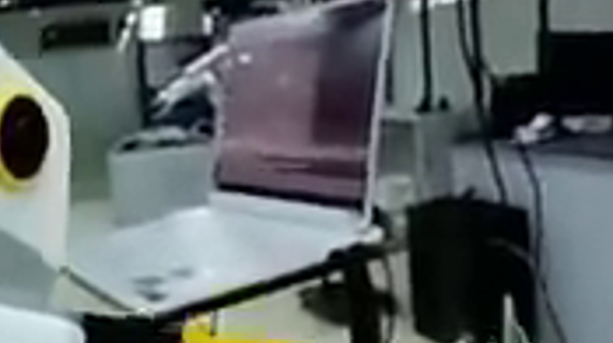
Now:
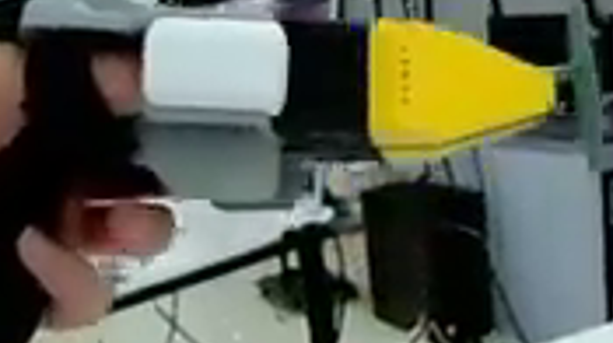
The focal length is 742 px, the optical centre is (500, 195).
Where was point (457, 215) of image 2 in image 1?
[504, 232]
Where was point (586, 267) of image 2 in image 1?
out of view
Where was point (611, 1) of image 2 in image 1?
out of view
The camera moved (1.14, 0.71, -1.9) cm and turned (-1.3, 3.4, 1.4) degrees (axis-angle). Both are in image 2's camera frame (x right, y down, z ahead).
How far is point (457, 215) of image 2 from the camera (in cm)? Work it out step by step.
In image 1: (504, 232)
Lens distortion: small
With the camera's turn undone = (504, 232) rotated by (1.3, -3.4, -1.4) degrees = (461, 216)
Shift in x = 461 - 457 = 4 px, too small to triangulate
Depth by eye: about 273.7 cm
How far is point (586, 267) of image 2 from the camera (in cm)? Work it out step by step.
In image 1: out of view, so can't triangulate
Depth by eye: about 235.9 cm
